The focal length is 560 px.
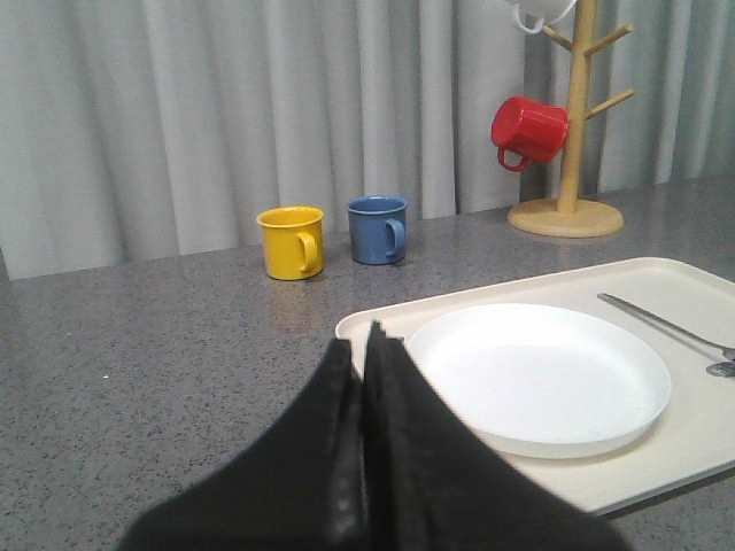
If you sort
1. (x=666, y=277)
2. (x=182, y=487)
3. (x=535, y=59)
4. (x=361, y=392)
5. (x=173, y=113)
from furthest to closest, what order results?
(x=535, y=59) > (x=173, y=113) > (x=666, y=277) > (x=182, y=487) > (x=361, y=392)

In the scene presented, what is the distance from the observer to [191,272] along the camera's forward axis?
2.258 feet

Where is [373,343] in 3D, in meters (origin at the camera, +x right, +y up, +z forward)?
(0.001, -0.020, 0.120)

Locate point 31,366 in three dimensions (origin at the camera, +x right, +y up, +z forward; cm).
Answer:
(-29.2, -10.1, 49.1)

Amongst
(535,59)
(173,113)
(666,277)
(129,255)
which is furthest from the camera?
(535,59)

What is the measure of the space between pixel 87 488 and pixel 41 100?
0.469 m

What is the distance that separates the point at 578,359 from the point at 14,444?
0.419m

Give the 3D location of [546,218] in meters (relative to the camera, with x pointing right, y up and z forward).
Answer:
(0.246, 0.043, 0.784)

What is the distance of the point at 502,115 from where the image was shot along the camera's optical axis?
75.5 cm

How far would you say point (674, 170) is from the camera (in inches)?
39.45

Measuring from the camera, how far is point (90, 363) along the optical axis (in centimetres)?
49.1

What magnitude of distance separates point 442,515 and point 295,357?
43.3 centimetres

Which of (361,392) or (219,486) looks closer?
(219,486)

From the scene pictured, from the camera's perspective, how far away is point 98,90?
667 mm

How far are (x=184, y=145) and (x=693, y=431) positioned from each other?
0.605 metres

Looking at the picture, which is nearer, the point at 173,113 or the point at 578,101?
the point at 173,113

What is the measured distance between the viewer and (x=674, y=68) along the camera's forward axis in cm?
89.5

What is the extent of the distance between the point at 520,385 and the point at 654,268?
286mm

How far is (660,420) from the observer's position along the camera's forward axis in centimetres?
38.0

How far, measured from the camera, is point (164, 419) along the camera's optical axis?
409 mm

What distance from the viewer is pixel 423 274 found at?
0.645m

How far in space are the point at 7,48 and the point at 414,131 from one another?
50.3 cm

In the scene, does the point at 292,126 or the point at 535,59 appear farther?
the point at 535,59
